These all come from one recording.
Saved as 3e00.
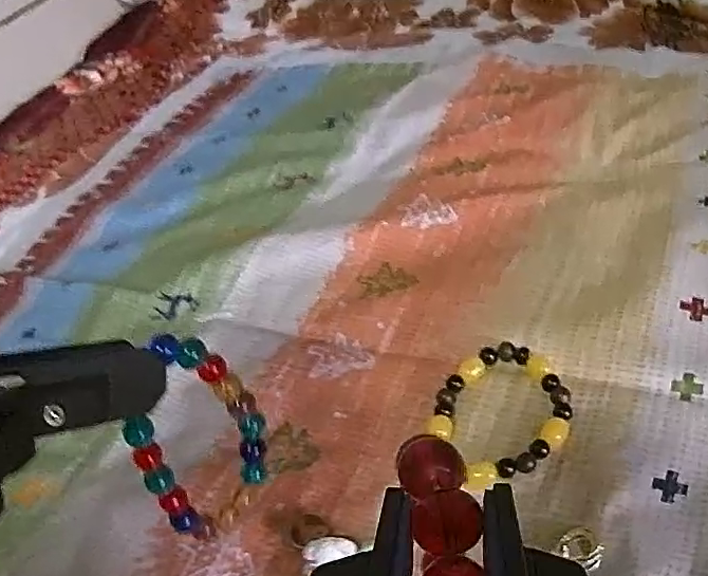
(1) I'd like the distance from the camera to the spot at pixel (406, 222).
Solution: 458mm
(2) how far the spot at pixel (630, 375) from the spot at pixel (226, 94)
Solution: 612mm
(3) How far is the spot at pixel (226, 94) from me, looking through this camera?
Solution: 760mm
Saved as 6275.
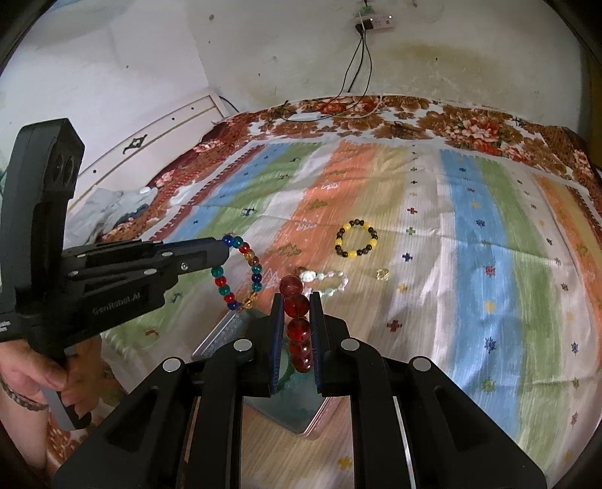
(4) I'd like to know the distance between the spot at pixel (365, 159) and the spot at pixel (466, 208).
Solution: 302mm
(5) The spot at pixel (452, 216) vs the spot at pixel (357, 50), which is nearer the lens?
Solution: The spot at pixel (452, 216)
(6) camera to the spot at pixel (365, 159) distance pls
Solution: 575mm
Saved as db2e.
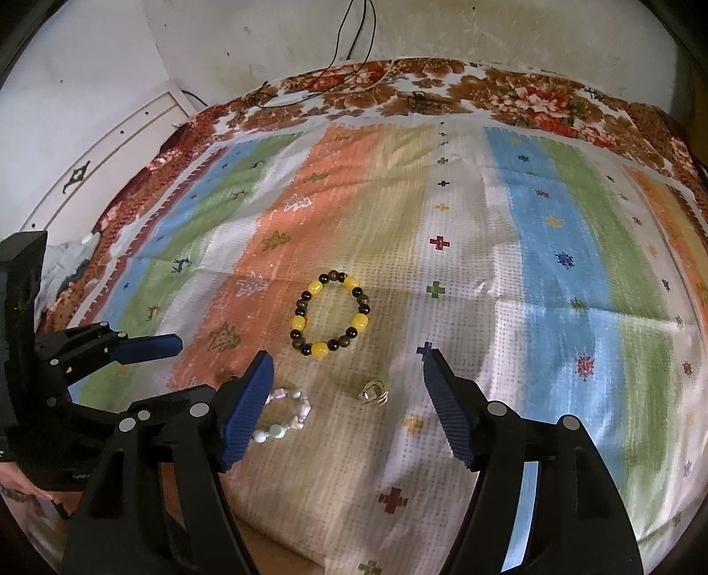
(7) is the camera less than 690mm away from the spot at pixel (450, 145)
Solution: Yes
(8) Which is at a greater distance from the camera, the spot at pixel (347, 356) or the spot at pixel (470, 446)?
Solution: The spot at pixel (347, 356)
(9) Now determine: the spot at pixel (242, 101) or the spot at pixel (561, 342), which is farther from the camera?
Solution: The spot at pixel (242, 101)
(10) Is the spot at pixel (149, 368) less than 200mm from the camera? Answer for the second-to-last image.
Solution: No
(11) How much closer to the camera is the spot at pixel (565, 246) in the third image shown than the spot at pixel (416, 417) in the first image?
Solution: 100mm
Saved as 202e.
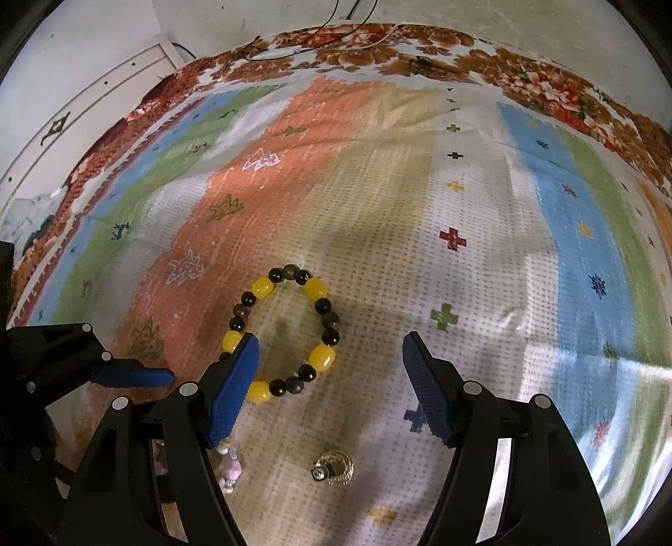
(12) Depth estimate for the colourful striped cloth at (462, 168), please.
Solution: 203mm
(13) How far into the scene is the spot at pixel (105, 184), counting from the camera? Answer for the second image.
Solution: 690mm
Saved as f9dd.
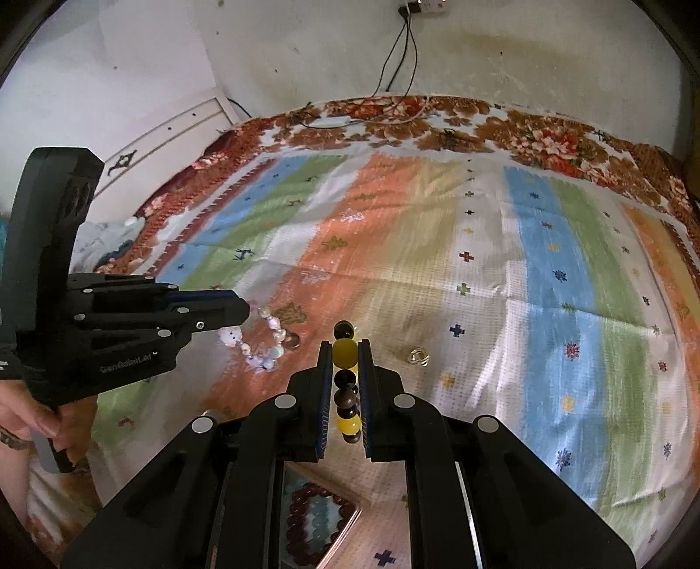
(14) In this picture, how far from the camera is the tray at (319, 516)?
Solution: 158mm
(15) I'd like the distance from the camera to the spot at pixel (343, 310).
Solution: 315mm
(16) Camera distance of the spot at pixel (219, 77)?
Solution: 889mm
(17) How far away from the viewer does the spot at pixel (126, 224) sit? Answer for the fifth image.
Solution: 583mm
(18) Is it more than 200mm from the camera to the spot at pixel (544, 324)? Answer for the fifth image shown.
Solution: Yes
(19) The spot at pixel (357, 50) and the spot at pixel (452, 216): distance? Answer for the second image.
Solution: 878mm
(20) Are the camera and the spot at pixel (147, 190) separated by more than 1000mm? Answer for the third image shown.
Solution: No
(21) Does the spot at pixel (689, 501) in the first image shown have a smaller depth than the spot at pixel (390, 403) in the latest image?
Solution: No
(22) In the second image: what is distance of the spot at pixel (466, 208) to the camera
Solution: 366mm
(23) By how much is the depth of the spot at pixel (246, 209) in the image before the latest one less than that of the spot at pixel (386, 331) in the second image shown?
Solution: 47mm
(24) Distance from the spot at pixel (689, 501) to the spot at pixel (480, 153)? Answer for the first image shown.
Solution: 335mm
